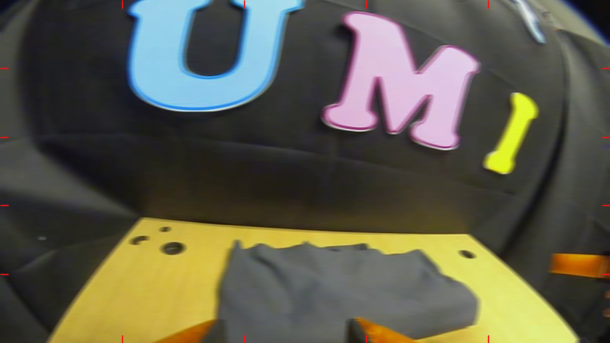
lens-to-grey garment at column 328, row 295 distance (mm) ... 385
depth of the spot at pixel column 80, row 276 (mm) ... 414
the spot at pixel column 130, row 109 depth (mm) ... 395
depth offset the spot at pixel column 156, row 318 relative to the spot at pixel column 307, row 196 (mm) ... -304
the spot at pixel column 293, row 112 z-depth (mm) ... 473
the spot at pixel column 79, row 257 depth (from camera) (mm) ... 429
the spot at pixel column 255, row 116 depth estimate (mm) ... 463
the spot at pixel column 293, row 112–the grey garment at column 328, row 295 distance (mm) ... 385
